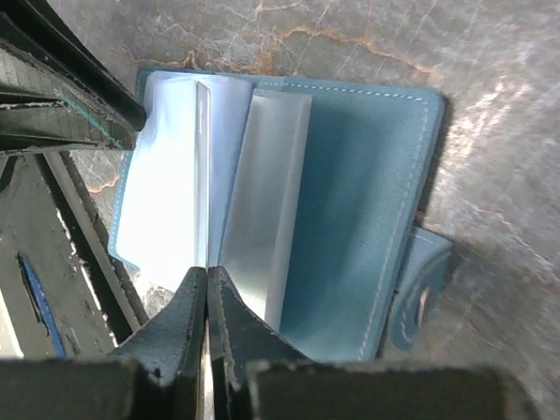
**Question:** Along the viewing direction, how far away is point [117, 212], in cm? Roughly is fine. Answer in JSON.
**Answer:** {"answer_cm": 24}

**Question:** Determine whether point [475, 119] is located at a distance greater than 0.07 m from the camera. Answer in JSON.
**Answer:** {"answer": true}

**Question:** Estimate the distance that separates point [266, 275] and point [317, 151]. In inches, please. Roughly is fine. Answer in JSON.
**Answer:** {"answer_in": 2}

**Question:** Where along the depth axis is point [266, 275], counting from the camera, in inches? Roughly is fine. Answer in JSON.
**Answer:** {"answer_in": 7}

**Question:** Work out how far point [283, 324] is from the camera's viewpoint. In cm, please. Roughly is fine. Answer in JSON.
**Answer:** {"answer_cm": 17}

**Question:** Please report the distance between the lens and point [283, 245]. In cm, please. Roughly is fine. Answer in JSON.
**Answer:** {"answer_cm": 17}

